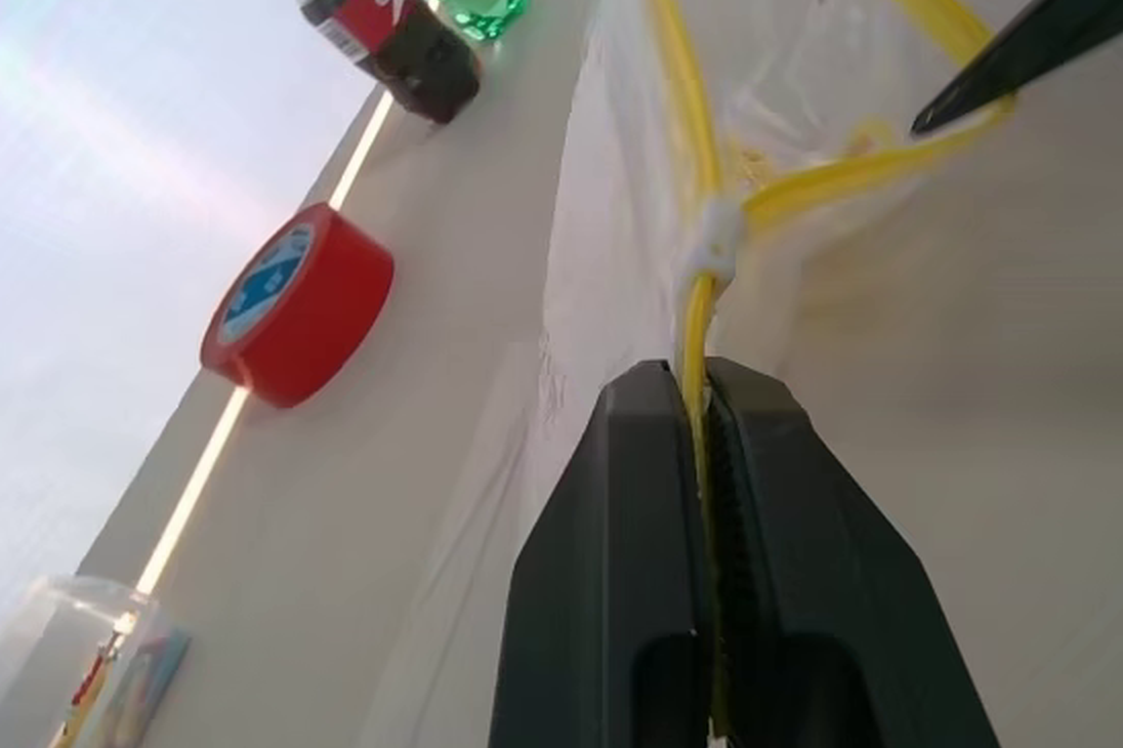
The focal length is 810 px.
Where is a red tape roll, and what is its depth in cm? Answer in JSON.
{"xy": [310, 294], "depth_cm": 41.5}
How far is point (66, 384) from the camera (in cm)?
64.5
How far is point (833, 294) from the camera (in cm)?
19.9
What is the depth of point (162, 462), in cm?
51.7
